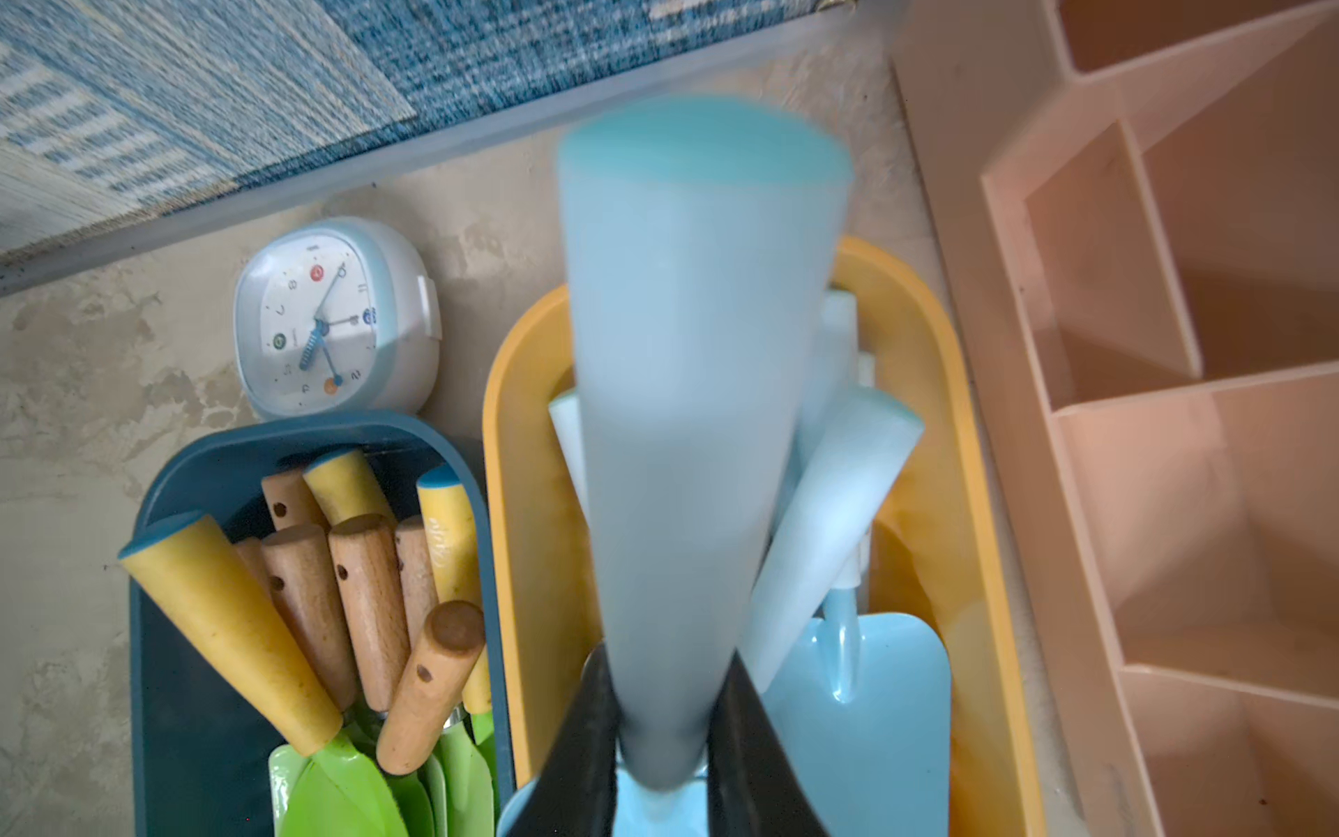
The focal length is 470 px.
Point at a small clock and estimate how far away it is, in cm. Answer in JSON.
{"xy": [337, 315], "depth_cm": 23.3}
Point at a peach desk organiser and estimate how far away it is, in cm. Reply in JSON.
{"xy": [1127, 132], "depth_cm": 14.3}
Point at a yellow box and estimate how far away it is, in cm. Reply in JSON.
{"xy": [936, 577], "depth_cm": 17.4}
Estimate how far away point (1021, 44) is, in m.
0.14
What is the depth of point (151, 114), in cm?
24.8
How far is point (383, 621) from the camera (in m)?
0.21
